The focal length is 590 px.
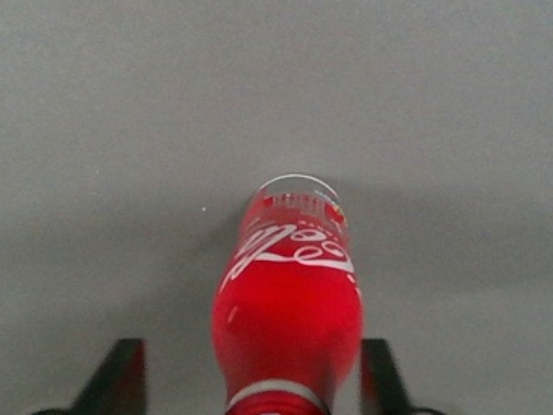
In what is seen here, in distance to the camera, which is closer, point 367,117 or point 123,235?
point 367,117

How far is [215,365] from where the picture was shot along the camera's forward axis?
1.042 feet

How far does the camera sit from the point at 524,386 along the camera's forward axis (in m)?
0.32

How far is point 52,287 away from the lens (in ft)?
1.01

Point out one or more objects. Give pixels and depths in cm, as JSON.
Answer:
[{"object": "coke bottle", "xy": [288, 323], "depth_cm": 16.0}]

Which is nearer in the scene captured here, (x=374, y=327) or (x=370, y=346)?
(x=370, y=346)

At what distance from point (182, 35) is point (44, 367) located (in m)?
0.19

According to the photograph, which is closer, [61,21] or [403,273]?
[61,21]

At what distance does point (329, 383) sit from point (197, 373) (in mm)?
179

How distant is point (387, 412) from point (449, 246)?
0.644ft

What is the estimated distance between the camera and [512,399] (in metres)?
0.32

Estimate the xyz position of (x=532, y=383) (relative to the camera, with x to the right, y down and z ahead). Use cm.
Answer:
(13.6, 9.4, 31.5)

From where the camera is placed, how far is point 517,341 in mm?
309

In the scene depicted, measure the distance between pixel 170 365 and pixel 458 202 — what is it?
17.3 centimetres

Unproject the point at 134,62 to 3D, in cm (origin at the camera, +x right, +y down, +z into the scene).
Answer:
(-6.8, -7.0, 27.6)

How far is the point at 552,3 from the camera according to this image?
10.32 inches

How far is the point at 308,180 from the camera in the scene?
28.3 centimetres

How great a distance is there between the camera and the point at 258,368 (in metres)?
0.15
